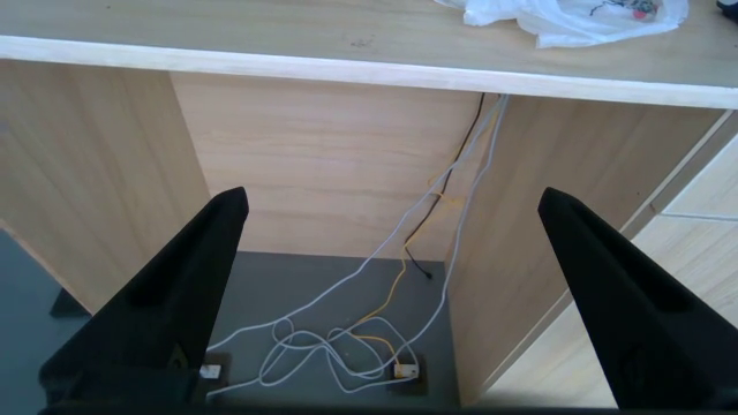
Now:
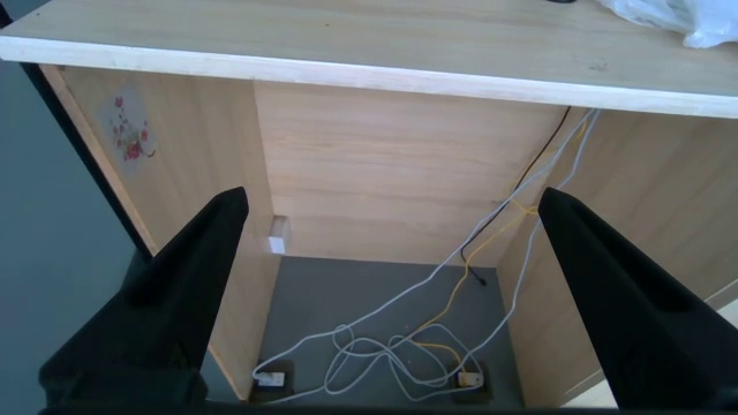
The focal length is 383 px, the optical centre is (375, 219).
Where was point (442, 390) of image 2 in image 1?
[376, 382]
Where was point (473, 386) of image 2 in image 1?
[408, 378]
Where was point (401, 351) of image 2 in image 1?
[339, 343]
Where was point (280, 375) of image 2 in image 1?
[216, 367]
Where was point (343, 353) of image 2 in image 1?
[280, 345]
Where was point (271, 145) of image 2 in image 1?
[198, 139]
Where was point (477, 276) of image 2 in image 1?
[423, 269]
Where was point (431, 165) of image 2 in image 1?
[359, 157]
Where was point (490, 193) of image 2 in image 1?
[423, 185]
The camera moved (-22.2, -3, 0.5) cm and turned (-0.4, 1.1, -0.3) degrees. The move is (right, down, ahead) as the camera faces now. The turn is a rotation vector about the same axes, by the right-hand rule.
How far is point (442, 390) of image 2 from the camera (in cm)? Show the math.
Same point in image 1: (376, 382)
Lens distortion: small
With the camera's turn undone = (376, 382) rotated by (0.4, -1.1, 0.3) degrees = (368, 379)
Parallax in x = 368 - 442 = -74 px
Pixels from centre = 368 - 375 = -7 px
Depth = (focal length · move right - pixels from centre · move ahead) / parallax = (383 · (-22.2) - (-7) · 0.5) / (-74) = (-8502.6 - (-3.5)) / (-74) = -8499.1 / (-74) = 114.9 cm
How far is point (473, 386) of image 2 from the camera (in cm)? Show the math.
Same point in image 1: (408, 378)
Lens distortion: small
With the camera's turn undone = (408, 378) rotated by (0.4, -1.1, 0.3) degrees = (400, 375)
Parallax in x = 400 - 473 = -73 px
Pixels from centre = 400 - 375 = 25 px
Depth = (focal length · move right - pixels from centre · move ahead) / parallax = (383 · (-22.2) - 25 · 0.5) / (-73) = (-8502.6 - 12.5) / (-73) = -8515.1 / (-73) = 116.6 cm
